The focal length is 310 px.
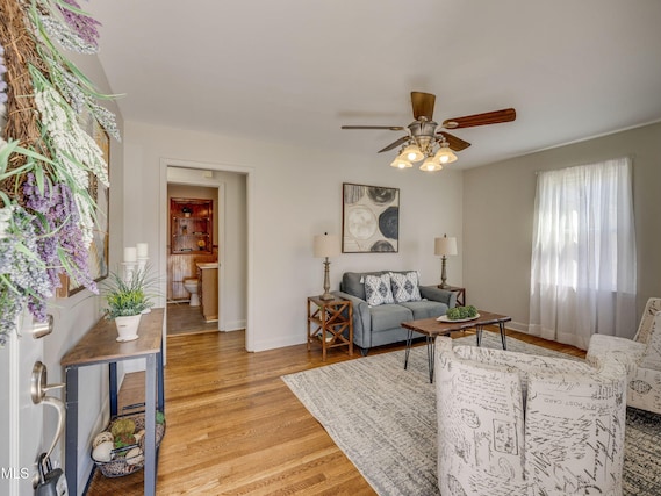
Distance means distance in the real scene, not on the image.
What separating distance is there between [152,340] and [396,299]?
3197mm

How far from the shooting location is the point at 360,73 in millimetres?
2307

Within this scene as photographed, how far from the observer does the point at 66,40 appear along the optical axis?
1.72ft

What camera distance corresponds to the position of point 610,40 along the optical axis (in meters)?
1.89

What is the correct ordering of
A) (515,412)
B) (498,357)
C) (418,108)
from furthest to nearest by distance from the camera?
(418,108), (498,357), (515,412)

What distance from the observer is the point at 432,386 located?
2821 millimetres

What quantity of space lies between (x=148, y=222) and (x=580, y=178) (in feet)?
17.2

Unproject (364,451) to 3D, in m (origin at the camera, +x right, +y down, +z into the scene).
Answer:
(0.22, 1.32, 1.99)

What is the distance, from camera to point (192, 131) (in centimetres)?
361

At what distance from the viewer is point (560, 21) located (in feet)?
5.69

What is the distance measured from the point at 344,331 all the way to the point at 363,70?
9.79 ft

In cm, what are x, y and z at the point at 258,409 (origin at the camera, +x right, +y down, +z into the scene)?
(-58, 132, 253)

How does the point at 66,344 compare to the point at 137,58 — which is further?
the point at 137,58

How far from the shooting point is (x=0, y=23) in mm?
465

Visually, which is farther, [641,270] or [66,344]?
[641,270]

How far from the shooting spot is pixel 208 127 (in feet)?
11.4

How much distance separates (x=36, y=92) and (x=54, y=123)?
0.06 meters

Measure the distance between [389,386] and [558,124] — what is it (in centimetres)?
331

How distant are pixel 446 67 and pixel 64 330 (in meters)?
2.84

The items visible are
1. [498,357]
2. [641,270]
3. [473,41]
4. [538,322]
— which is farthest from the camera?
[538,322]

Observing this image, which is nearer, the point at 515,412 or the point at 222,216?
the point at 515,412

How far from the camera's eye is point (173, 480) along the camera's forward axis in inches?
70.4

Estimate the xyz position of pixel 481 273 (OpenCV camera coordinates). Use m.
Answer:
(2.61, 0.44, 5.23)
